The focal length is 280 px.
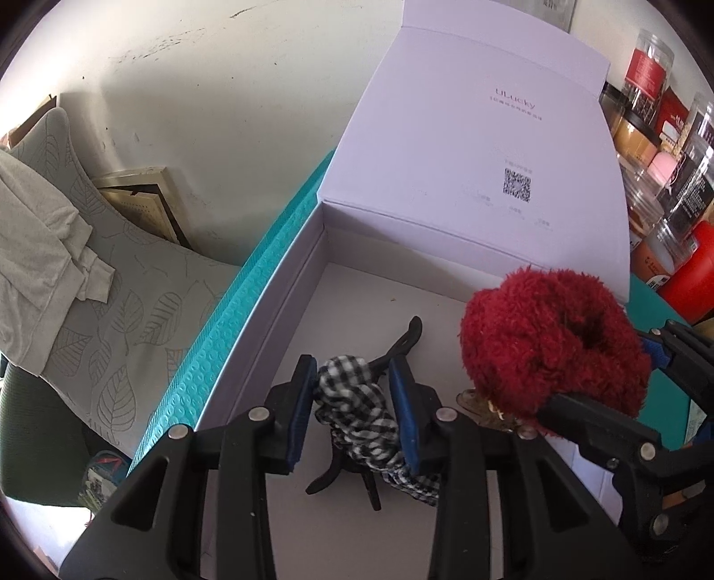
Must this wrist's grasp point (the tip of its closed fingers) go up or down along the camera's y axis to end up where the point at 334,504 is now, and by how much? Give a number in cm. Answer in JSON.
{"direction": "down", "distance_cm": 8.3}

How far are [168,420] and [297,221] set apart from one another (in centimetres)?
17.9

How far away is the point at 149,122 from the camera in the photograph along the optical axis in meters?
0.358

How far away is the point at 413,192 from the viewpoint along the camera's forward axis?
0.479 ft

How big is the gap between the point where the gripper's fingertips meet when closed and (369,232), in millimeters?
74

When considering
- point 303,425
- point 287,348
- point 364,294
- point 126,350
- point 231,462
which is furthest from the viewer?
point 126,350

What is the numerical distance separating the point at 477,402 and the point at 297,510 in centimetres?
11.4

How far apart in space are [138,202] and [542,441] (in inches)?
30.87

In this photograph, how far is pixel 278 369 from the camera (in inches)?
6.10

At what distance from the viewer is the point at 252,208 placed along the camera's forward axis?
52.2 centimetres

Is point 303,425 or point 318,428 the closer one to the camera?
point 303,425

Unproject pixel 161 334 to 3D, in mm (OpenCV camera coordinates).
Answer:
(-395, 98, 466)

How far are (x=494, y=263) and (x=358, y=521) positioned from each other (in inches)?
6.56

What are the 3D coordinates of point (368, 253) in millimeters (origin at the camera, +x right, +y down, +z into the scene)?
(11, -22, 177)

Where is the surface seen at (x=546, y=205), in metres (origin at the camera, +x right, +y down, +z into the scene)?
(0.122, -0.051, 0.136)

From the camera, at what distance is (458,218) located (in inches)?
5.55

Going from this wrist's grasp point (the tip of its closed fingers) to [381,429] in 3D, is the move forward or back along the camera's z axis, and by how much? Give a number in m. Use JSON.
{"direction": "back", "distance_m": 0.034}

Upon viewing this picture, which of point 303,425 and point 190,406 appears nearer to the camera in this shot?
point 303,425

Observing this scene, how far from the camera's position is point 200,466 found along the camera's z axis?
0.191ft

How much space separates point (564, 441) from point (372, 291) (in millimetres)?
182

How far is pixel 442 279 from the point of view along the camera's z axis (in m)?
0.173

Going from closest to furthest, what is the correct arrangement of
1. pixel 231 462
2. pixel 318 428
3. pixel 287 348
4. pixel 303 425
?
pixel 231 462, pixel 303 425, pixel 318 428, pixel 287 348

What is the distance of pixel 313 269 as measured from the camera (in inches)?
6.69

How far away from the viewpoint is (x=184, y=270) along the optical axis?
0.545 metres

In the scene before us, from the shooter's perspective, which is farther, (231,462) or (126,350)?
(126,350)

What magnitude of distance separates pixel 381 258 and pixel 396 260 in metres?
0.010

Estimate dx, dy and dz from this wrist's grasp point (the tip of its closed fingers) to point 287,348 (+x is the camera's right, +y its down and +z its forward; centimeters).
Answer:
(-3.9, 0.3, 3.2)
